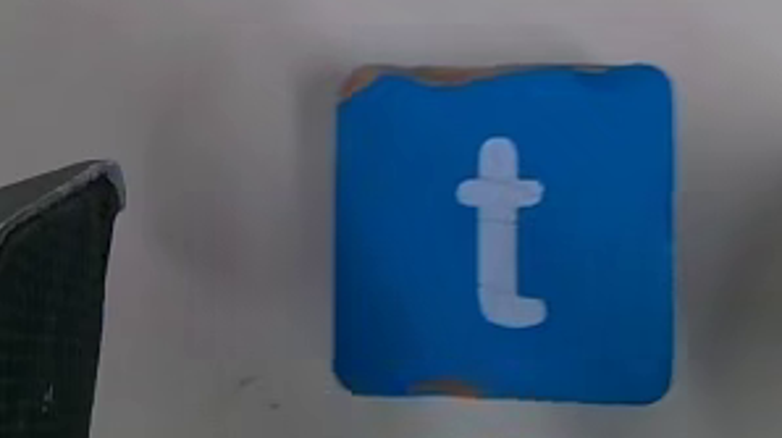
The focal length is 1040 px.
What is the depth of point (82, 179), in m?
0.094
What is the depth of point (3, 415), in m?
0.071
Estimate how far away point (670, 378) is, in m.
0.093
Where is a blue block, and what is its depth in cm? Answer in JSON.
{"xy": [499, 195], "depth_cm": 9.6}
